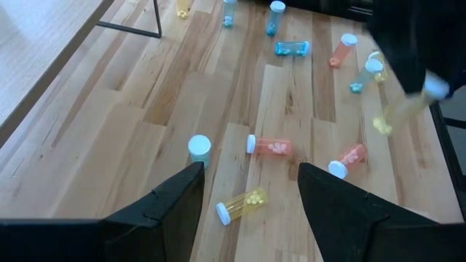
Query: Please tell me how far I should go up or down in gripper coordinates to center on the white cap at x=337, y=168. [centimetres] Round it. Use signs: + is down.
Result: 11
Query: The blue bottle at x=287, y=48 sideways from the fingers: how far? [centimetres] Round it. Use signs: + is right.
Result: 9
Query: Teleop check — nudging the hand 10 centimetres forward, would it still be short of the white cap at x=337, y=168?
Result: yes
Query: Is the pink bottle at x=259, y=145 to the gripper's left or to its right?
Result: right
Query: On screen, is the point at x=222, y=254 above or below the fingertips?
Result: below
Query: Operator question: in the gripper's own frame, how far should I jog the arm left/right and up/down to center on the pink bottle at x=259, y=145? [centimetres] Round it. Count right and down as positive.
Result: (3, 8)
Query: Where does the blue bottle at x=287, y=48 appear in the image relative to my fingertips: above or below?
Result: above
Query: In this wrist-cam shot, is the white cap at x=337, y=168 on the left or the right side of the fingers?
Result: right
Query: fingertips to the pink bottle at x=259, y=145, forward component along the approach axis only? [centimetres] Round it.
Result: 22
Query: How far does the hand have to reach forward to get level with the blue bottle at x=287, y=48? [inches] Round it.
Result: 15
